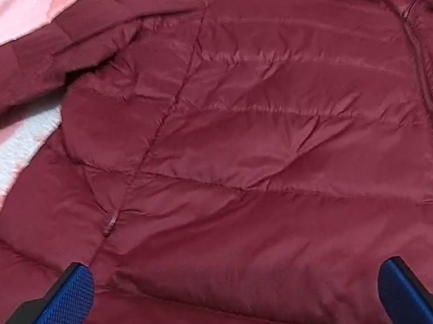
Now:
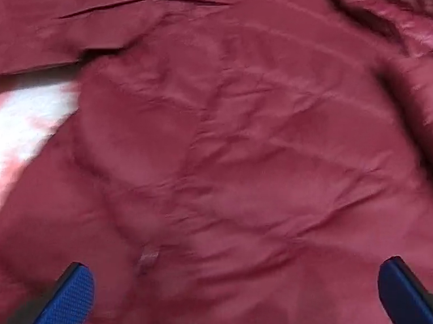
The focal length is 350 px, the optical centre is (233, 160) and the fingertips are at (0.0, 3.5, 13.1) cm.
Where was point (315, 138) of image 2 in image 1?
[277, 96]
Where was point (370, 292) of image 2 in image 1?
[335, 227]
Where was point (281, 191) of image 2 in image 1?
[240, 146]
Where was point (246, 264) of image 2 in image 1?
[203, 214]
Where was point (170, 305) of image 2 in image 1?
[130, 257]
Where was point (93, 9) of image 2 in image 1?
[79, 41]
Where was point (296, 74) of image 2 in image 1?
[263, 48]
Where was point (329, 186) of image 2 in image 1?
[291, 134]
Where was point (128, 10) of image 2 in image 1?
[108, 34]
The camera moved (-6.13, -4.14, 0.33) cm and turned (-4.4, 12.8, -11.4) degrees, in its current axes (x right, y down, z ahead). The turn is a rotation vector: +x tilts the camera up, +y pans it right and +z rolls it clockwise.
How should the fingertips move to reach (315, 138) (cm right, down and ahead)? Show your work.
Match in image 1: (277, 96)
Lens distortion: small
Corrected for the turn = (277, 96) rotated by (4.4, -12.8, 11.4) degrees = (214, 71)
Shift in x = 214 − 315 = -101 px
Pixels from centre = 214 − 233 = -19 px
Depth = (focal length × move right − pixels from centre × move ahead) ÷ shift = (350 × (-6.13) − (-19) × 0.33) ÷ (-101) = (-2145.5 − (-6.27)) ÷ (-101) = -2139.23 ÷ (-101) = 21.2 cm
Right of the camera = (x − centre x) × depth ÷ focal length = (315 − 233) × 21.2 ÷ 350 = 5.0 cm
Down from the camera = (y − centre y) × depth ÷ focal length = (138 − 160) × 21.2 ÷ 350 = -1.3 cm
Offset = (right, down, depth) − fingertips = (5.0, -1.3, 21.2) − (0.0, 3.5, 13.1) = (5.0, -4.8, 8.1) cm
Between the fingers? no
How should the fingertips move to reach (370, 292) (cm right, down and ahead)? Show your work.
Match in image 1: (335, 227)
Lens distortion: too large to triangulate
Depth by eye ≈ 15.4 cm
Right of the camera ≈ 6.7 cm
Down from the camera ≈ 6.5 cm
Offset = (right, down, depth) − fingertips = (6.7, 6.5, 15.4) − (0.0, 3.5, 13.1) = (6.7, 3.0, 2.3) cm
Between the fingers? no
